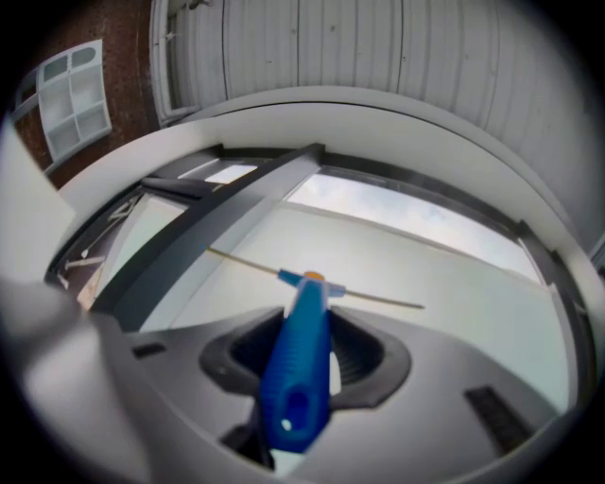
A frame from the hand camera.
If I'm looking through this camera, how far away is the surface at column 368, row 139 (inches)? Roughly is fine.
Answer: 27
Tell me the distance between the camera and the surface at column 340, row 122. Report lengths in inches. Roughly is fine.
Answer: 27
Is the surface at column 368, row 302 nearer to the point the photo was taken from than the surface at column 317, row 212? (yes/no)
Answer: Yes.
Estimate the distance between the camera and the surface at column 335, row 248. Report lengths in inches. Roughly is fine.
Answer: 14
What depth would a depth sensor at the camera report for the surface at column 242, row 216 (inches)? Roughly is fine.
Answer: 13
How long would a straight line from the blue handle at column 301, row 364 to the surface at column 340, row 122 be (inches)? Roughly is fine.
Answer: 39
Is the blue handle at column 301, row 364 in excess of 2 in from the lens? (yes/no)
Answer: Yes.
